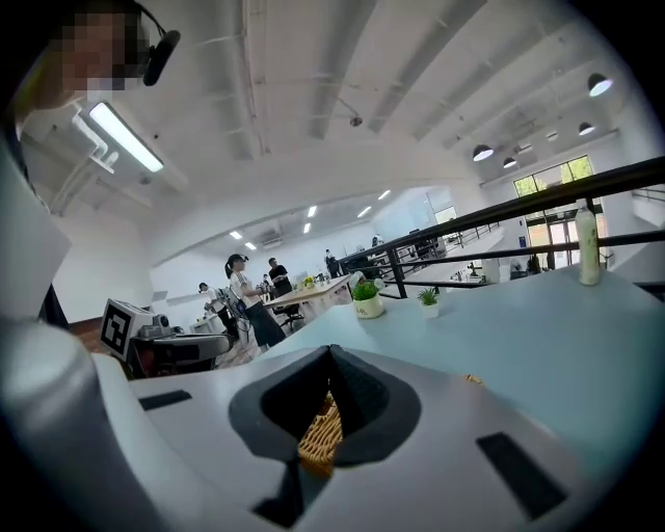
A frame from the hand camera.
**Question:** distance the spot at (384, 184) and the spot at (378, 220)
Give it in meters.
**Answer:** 2.492 m

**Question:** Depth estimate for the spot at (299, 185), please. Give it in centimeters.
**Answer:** 262.8 cm

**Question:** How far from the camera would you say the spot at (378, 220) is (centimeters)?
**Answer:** 553.7 cm

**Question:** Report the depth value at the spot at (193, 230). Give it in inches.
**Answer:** 84.8 in

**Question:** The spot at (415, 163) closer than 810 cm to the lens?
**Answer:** yep

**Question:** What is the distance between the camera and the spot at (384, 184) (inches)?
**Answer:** 122.5 in

